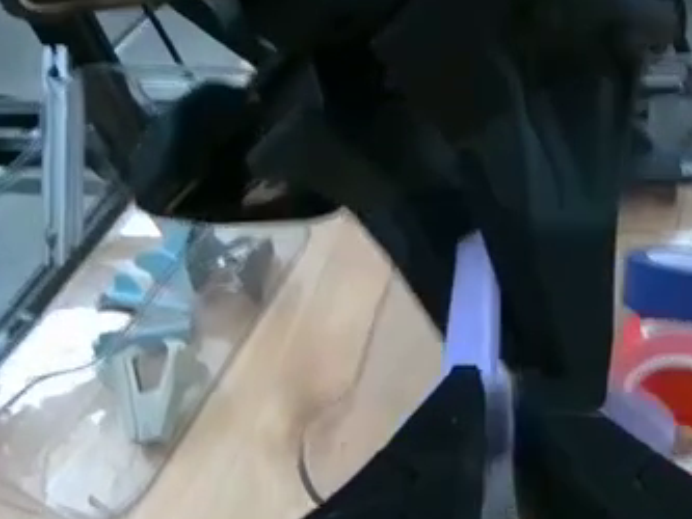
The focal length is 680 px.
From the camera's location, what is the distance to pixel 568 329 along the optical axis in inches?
4.83

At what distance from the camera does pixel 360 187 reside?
0.516ft

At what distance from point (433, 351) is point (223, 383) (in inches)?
4.69

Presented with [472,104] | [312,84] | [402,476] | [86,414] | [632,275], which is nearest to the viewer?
[402,476]

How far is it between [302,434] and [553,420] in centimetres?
28.0

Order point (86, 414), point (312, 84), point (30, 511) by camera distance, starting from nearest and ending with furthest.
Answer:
point (312, 84), point (30, 511), point (86, 414)

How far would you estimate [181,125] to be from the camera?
0.585 ft

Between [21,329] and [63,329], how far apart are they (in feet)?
0.101

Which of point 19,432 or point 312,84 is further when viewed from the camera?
point 19,432

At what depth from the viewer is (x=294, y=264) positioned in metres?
0.442

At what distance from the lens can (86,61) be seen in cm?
50.1

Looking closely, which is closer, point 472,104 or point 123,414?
point 472,104

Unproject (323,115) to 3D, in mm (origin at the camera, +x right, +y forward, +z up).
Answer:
(-5, 153, 32)

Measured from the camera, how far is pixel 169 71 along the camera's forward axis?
54.1 cm

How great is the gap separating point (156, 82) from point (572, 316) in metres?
0.475

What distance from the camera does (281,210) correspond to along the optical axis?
191 mm

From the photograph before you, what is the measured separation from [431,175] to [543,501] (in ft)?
0.267

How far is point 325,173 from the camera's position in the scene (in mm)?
161

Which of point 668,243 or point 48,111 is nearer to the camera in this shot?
point 668,243

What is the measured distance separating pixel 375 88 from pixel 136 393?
27.6 centimetres

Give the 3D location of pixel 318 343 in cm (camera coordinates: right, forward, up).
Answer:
(-1.4, 38.9, -4.8)

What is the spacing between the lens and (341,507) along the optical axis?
0.203ft

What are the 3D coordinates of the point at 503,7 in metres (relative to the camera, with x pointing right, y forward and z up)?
(0.029, 0.120, 0.045)
